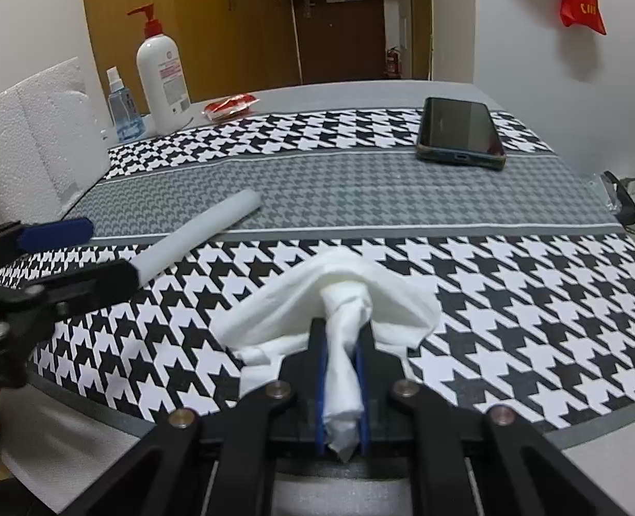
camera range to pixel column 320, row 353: 3.6 in
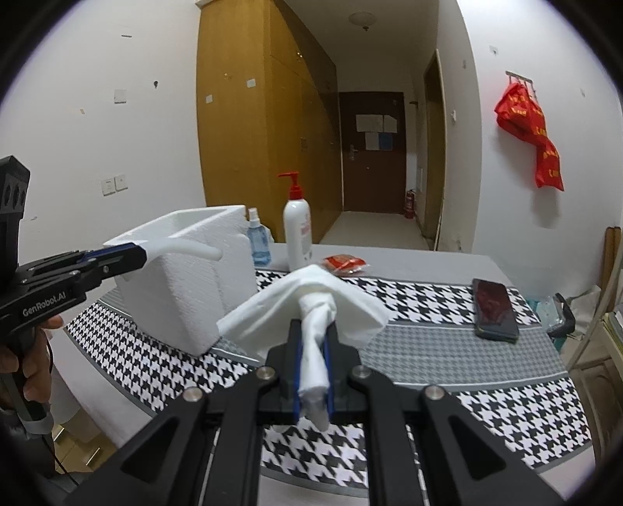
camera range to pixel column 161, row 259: 8.5 in
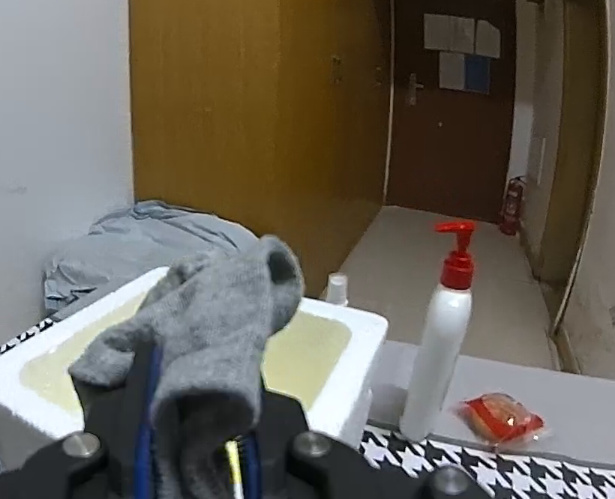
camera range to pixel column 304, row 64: 61.7 in
